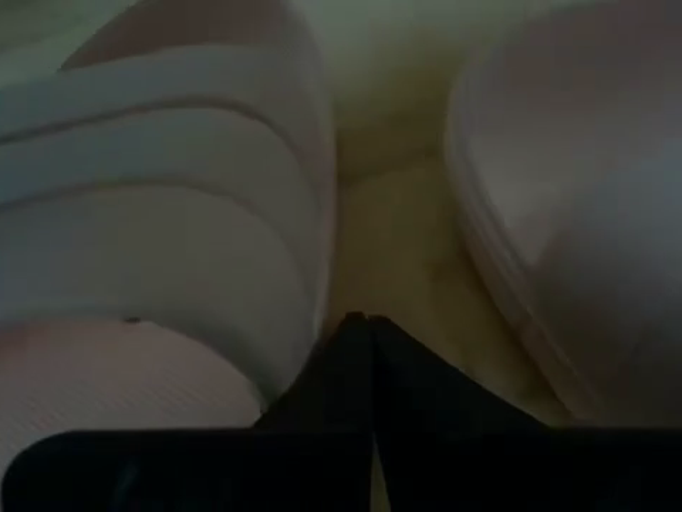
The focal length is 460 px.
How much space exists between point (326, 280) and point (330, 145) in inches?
1.76

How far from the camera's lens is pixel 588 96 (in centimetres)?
12.4

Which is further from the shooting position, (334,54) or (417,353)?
(334,54)

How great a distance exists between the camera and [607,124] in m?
0.121

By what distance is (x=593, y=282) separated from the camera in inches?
4.27

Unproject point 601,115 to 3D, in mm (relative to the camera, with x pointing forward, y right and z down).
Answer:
(122, 68, -36)

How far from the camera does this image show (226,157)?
12.7cm

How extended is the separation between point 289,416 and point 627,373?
3.23 inches

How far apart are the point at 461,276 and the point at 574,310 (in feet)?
0.094

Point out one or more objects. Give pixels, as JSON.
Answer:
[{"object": "ribbed strap", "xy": [152, 157]}]

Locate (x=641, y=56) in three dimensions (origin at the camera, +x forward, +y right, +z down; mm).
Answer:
(124, 80, -53)

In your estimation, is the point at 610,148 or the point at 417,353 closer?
the point at 417,353

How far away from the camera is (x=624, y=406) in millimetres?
102

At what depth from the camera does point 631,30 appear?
0.126 meters

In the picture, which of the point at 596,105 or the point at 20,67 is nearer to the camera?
the point at 596,105

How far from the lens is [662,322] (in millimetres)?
103

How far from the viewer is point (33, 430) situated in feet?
0.365

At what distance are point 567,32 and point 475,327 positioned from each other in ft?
0.281
